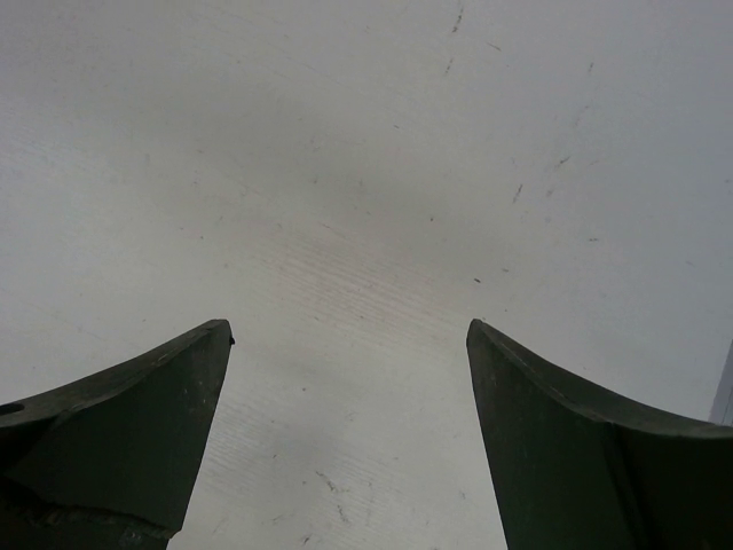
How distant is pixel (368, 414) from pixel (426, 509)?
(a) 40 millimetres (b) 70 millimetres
(b) 70 millimetres

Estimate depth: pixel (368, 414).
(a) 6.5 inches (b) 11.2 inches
(b) 11.2 inches

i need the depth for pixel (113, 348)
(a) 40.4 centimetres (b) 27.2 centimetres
(b) 27.2 centimetres

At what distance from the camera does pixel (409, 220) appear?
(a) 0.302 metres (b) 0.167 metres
(a) 0.302 metres

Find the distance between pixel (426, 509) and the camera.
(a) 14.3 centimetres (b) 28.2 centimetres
(b) 28.2 centimetres

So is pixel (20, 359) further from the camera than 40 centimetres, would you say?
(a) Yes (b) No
(b) No

